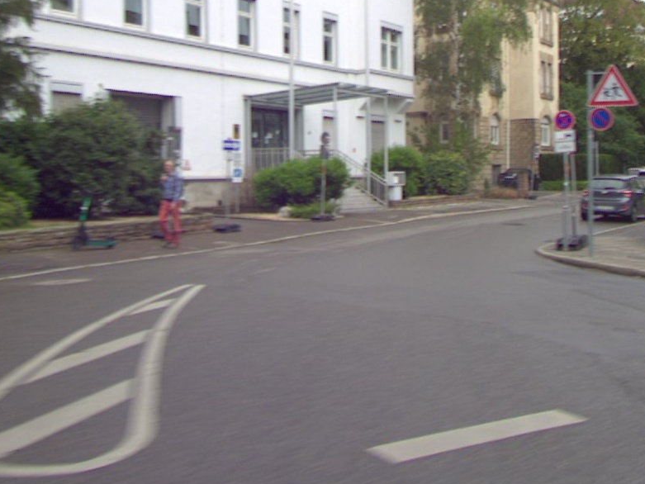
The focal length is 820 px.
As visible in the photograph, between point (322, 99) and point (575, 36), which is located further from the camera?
point (575, 36)

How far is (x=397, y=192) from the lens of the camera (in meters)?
35.2

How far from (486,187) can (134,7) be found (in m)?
23.3

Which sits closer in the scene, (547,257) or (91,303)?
(91,303)

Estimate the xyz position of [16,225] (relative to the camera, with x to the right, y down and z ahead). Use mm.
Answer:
(-6601, -328, 17328)

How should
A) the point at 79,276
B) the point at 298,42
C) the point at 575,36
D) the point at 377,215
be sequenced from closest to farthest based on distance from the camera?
the point at 79,276, the point at 377,215, the point at 298,42, the point at 575,36

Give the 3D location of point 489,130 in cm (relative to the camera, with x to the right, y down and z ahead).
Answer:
(1083, -707, 5394)

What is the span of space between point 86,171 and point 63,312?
11.9 meters

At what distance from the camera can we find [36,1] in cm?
2091

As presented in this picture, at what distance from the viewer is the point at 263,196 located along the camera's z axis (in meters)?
29.1

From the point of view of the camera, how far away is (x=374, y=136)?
41.7 m

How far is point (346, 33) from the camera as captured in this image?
129ft

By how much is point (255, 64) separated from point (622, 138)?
34.5 meters

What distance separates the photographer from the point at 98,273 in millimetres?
12859

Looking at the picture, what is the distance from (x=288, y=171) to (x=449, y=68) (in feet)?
74.4

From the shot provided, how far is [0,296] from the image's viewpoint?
1013cm

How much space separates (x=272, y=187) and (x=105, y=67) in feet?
23.0

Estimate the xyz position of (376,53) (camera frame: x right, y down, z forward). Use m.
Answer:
(2.60, -8.88, 39.86)

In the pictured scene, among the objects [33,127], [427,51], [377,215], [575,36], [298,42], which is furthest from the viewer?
[575,36]

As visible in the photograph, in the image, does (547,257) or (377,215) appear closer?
(547,257)

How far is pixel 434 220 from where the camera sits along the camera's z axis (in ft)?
84.2

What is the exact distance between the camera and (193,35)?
3057cm

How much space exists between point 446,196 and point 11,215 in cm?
2447
